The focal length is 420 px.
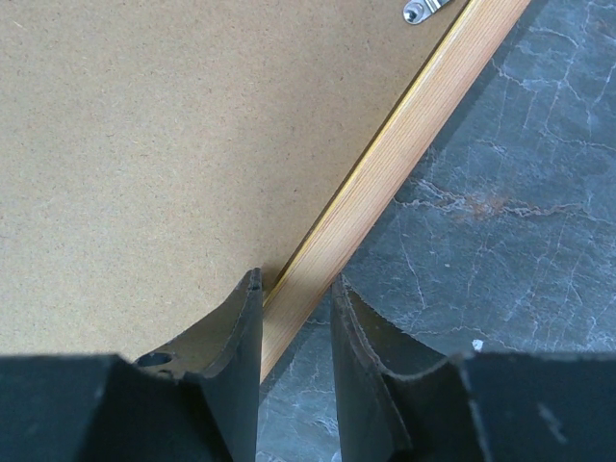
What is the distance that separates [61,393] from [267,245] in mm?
127

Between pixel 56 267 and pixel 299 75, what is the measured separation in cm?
12.0

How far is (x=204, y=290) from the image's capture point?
0.163 meters

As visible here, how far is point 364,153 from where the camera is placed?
0.498ft

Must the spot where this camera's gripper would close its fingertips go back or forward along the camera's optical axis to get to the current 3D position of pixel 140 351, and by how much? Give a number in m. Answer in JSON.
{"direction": "forward", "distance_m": 0.019}

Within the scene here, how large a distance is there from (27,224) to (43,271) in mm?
19

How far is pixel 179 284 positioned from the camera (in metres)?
0.163

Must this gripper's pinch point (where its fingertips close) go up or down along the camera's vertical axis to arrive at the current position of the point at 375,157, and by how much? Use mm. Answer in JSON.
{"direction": "up", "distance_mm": 44}

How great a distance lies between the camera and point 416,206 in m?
0.158

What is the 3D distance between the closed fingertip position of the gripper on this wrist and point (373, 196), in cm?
4.0

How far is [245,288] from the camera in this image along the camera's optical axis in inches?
4.84

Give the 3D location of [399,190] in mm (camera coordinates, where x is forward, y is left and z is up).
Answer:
(157, -35, 15)

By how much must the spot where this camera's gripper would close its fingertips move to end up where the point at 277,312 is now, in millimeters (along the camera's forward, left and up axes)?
(7, 8, -13)

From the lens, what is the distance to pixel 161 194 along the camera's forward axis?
0.510 ft

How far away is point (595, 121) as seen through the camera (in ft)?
0.494

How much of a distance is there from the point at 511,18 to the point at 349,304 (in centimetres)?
11.0

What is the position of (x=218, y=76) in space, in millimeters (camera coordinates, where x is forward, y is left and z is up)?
(147, 32, 55)

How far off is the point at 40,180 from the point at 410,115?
138 millimetres

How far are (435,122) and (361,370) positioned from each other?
10.3 centimetres

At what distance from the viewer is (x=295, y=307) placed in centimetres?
15.5

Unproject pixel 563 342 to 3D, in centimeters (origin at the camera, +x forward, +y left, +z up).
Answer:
(16.4, -10.1, -4.4)

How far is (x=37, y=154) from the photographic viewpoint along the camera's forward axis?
6.01 inches
